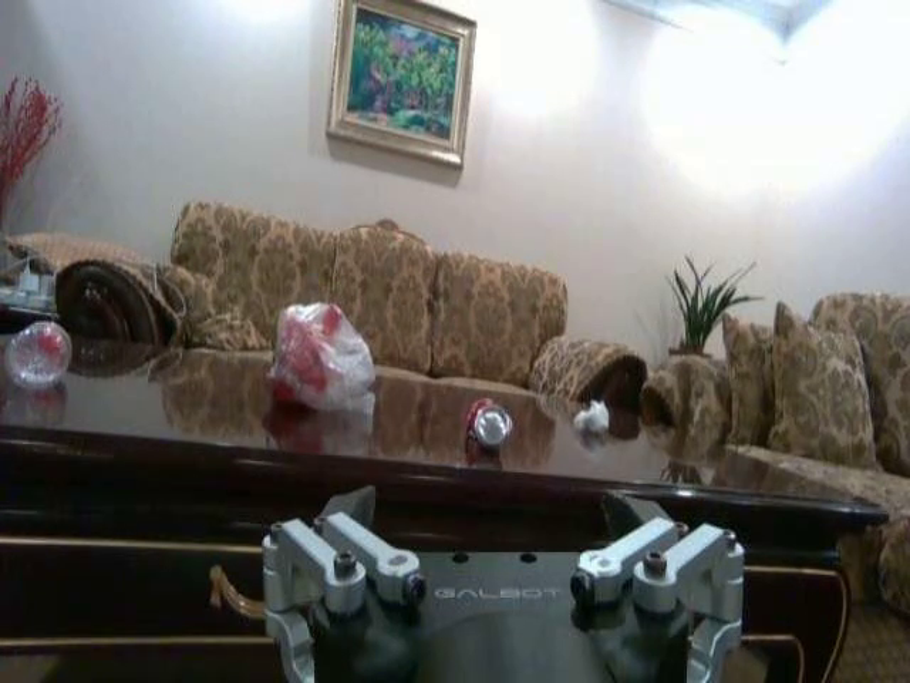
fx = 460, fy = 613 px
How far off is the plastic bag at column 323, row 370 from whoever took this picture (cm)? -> 79
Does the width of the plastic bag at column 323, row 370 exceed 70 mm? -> Yep
